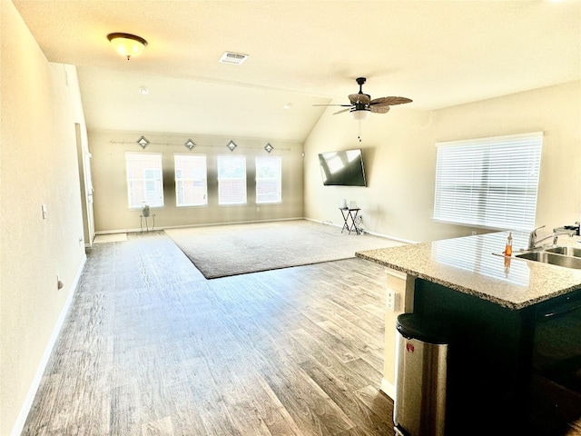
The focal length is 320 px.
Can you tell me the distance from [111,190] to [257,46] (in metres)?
6.64

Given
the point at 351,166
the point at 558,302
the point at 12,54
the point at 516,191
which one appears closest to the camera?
the point at 558,302

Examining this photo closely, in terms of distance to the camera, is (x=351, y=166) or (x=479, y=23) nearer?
(x=479, y=23)

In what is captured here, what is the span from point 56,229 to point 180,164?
5834 mm

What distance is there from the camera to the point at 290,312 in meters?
3.32

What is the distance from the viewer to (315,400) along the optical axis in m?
2.03

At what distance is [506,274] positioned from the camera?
166 centimetres

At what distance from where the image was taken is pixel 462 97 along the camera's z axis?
5094mm

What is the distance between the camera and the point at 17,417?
178cm

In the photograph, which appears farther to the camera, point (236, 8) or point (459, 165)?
point (459, 165)

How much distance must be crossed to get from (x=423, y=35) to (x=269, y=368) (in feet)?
9.85

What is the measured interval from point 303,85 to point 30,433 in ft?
14.0

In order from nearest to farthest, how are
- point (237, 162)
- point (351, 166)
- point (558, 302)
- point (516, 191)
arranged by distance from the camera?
point (558, 302) < point (516, 191) < point (351, 166) < point (237, 162)

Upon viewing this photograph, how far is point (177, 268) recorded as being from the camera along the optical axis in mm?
5000

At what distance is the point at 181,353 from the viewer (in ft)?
8.46

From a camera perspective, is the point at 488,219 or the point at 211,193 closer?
the point at 488,219

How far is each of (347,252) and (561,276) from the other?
4.34 m

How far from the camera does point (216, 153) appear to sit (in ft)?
30.3

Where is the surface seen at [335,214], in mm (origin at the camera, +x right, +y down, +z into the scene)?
(1257, -89, 9062)

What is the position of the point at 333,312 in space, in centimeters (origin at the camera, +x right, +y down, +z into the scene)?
(44, 97, 332)

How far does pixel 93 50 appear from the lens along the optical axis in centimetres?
309

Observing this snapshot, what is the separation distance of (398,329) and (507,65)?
3.46 meters

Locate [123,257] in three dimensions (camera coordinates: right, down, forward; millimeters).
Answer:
(-2941, 693, 5688)
